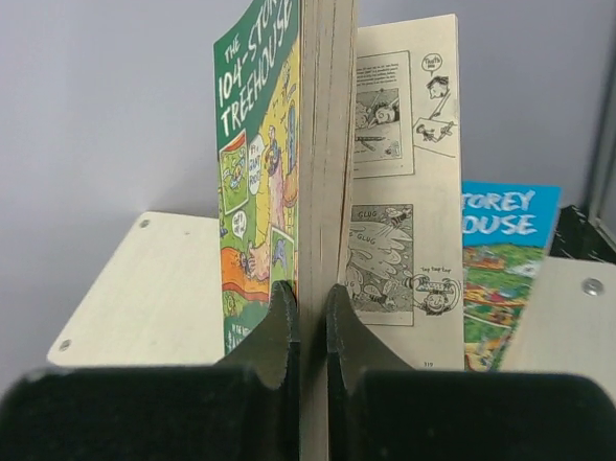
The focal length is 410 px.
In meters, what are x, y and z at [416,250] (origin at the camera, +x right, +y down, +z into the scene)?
(0.051, 0.009, 0.189)

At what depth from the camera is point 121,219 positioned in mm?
530

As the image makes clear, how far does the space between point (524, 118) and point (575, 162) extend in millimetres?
154

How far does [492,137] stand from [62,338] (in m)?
0.57

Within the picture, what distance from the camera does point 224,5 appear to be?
1.269 feet

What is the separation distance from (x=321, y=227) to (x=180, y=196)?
420 millimetres

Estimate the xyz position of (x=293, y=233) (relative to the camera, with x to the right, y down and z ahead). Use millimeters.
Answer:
(-5, 1, 138)

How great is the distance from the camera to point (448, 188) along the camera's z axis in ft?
0.61

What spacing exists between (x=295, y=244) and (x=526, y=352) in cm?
20.8

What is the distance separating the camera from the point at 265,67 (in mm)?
160

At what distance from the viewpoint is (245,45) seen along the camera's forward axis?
0.595 ft

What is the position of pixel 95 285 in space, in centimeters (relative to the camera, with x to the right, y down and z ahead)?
(-24.5, 6.4, 47.5)

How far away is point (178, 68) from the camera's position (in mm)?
415

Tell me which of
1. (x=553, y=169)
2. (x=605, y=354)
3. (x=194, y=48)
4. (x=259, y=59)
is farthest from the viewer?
(x=553, y=169)

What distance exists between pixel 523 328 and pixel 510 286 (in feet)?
0.11

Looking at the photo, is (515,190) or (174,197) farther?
(174,197)

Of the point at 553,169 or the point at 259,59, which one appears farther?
the point at 553,169

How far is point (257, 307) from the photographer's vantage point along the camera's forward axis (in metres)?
0.17

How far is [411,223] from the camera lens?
19.0 centimetres

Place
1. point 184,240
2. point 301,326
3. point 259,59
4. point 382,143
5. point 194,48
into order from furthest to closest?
point 184,240 > point 194,48 > point 382,143 > point 259,59 > point 301,326

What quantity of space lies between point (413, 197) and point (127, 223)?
447mm

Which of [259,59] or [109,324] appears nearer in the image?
[259,59]

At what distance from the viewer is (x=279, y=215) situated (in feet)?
0.48
